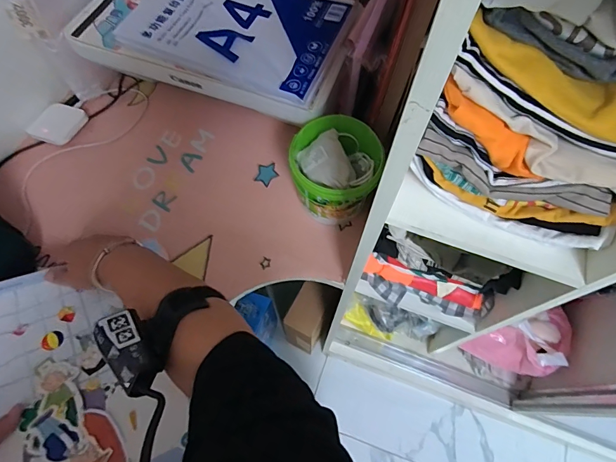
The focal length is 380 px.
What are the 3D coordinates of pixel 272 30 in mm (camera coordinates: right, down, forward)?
(-53, -302, 558)

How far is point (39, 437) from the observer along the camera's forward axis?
16.43 inches

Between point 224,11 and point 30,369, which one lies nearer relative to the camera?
point 30,369

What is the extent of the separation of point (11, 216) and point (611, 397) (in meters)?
1.21

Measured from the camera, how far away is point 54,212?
62.3 cm

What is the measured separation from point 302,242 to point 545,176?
1.135ft

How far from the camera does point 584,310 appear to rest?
99.8 cm

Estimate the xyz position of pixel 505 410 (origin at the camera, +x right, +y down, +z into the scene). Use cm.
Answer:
(59.9, 54.0, 114.8)

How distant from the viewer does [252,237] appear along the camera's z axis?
60.5 cm

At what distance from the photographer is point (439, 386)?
48.93 inches

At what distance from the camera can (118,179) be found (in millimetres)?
642

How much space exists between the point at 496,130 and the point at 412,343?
0.96 metres

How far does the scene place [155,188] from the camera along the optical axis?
0.64 meters

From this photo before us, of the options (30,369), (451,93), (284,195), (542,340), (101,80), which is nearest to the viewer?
(451,93)

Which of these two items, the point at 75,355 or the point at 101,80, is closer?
the point at 75,355

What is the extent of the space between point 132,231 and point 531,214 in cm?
58.9

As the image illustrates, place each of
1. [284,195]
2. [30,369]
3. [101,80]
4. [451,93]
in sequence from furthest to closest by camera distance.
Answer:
1. [101,80]
2. [284,195]
3. [30,369]
4. [451,93]

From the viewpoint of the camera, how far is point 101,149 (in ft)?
2.19

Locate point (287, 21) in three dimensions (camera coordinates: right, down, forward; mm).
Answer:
(-32, -325, 571)

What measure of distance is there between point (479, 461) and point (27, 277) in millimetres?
1307

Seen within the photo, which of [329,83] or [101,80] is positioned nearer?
[329,83]

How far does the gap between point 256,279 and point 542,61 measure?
0.46 m

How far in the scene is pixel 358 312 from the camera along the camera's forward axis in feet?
3.84
